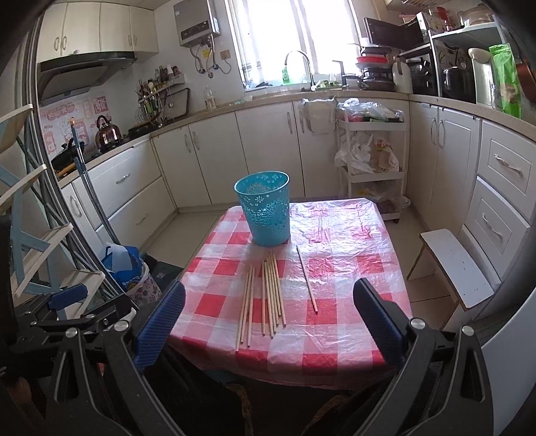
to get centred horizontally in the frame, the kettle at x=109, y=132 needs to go right.
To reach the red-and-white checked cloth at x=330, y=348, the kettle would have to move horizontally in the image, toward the right.
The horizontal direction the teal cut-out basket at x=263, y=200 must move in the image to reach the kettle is left.
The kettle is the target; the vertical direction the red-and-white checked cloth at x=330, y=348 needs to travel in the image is up.
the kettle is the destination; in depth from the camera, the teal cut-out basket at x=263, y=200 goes farther
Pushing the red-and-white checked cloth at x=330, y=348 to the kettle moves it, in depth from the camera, farther
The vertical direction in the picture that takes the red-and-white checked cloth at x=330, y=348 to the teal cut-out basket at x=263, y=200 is up.
